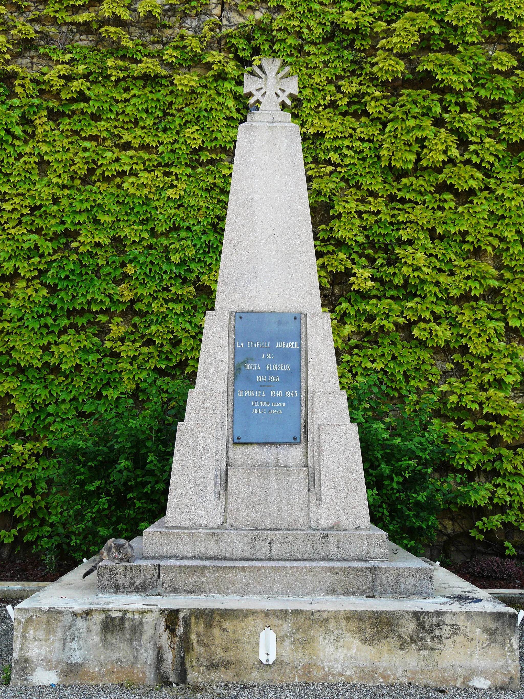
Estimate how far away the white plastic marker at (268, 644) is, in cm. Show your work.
Opposite edges: (267, 624), (267, 663)
True size parallel to the image plane ≈ 20.6 cm
Size in the image = 663 - 624 = 39 px
Focal length ≈ 570 px
Depth = focal length * true size / size in the image = 570 * 20.6 / 39 = 301.1 cm
